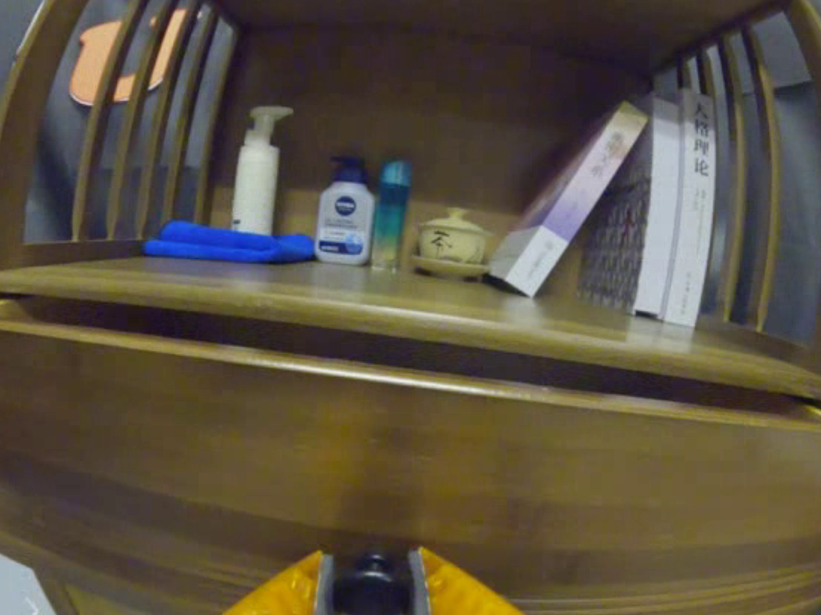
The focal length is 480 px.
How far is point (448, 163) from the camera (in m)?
0.496
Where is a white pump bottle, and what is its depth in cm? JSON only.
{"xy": [258, 174], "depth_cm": 45.0}
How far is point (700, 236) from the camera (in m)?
0.335
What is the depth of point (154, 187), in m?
0.406
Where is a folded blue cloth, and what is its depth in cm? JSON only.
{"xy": [227, 243], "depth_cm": 40.8}
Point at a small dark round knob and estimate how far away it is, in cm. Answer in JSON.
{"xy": [369, 584], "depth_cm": 12.1}
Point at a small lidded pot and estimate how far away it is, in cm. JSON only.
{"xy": [451, 240], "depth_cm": 44.9}
